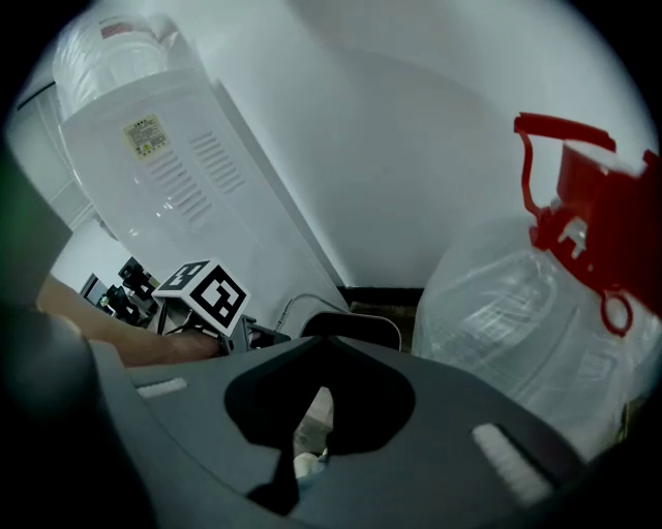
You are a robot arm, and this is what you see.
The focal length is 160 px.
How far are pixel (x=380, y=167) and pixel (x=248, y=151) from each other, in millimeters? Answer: 245 mm.
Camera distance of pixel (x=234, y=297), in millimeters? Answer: 159 mm.
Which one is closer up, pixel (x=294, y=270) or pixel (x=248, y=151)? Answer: Pixel (x=248, y=151).
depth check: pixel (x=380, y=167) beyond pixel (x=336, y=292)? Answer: No.
